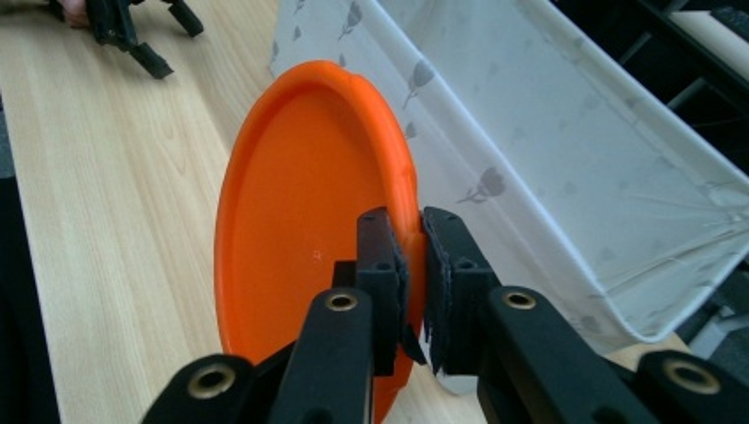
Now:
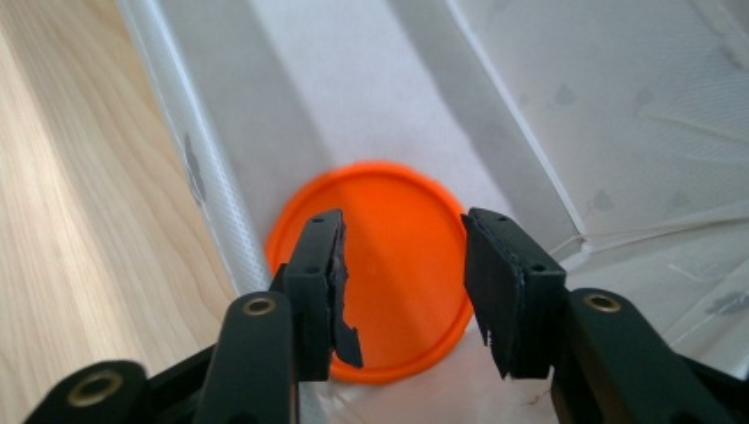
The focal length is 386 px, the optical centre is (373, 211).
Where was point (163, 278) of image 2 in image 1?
hidden
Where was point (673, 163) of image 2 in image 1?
[649, 222]
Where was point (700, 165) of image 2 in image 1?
[665, 221]
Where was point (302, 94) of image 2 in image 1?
hidden
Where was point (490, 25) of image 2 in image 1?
[512, 147]
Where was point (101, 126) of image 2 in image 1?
hidden
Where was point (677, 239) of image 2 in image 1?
[663, 267]
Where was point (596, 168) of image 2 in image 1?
[599, 232]
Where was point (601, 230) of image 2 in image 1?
[609, 275]
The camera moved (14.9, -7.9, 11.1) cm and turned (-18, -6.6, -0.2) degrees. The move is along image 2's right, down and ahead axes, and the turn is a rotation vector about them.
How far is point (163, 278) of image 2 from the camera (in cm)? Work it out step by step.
Match in image 1: hidden, so can't triangulate
Depth by eye ≈ 25.7 cm
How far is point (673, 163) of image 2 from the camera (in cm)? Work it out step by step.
Match in image 1: (649, 222)
Lens distortion: small
With the camera's turn undone = (649, 222) rotated by (18, 6.6, 0.2) degrees = (738, 93)
Parallax in y = 93 − 163 = -70 px
Pixels from centre = 93 − 211 = -118 px
Depth = (focal length × move down − pixels from centre × move ahead) / parallax = (386 × (-7.9) − (-118) × 11.1) / (-70) = (-3049.4 − (-1309.8)) / (-70) = -1739.6 / (-70) = 24.9 cm
